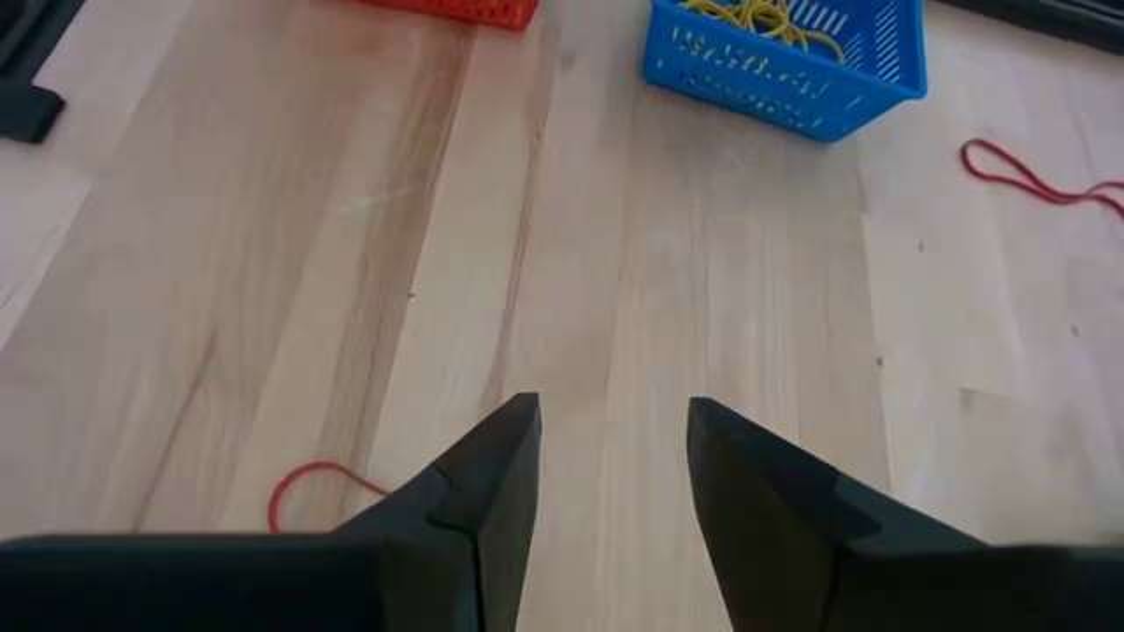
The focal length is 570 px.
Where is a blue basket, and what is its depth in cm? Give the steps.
Pixel: (778, 81)
Opposite edges: (643, 71), (924, 71)
Span in the image = 924 - 643 = 281 px
True span: about 14.6 cm
Depth = focal length * true span / span in the image = 570 * 14.6 / 281 = 29.6 cm
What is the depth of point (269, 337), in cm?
23.4
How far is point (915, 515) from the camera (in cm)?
6.4
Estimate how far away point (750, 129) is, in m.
0.334
